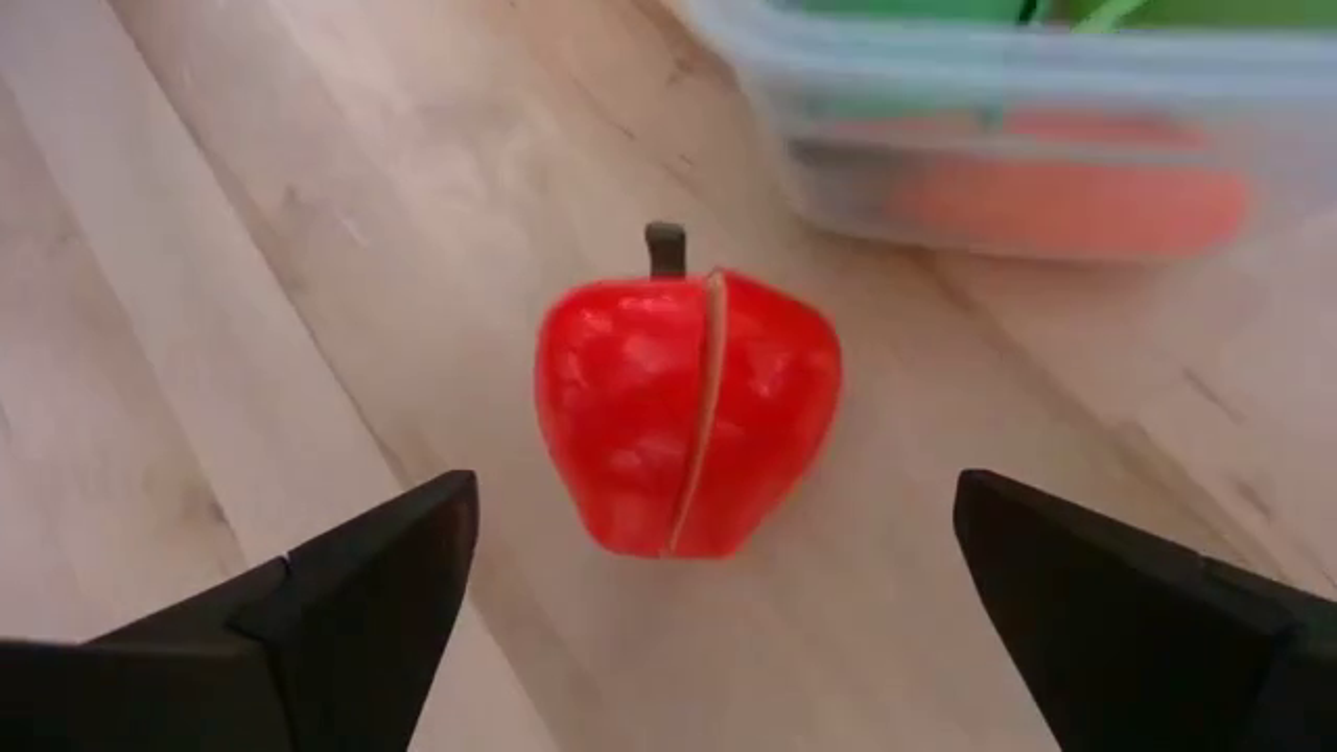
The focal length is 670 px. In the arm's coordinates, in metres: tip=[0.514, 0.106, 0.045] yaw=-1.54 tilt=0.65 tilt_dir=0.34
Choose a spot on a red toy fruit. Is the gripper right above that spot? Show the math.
Red toy fruit: pixel (686, 410)
Where the gripper would land: (731, 497)
Offset right in the image ≈ -0.007 m
Offset up in the image ≈ 0.014 m
Image right, in the arm's axes = (cos(yaw), sin(yaw)) = (cos(-1.54), sin(-1.54)) = (0.031, -1.000)
Image up, in the arm's axes = (-sin(yaw), cos(yaw)) = (1.000, 0.031)
Move = offset right * image right + offset up * image up = -0.007 * (0.031, -1.000) + 0.014 * (1.000, 0.031) = (0.014, 0.007) m
Goal = tip + move = (0.514, 0.106) + (0.014, 0.007) = (0.528, 0.113) m
Distance to move = sqrt(0.014^2 + 0.007^2) = 0.016 m
Lined up (within 0.02 m)? 0.016 < 0.02, so yes
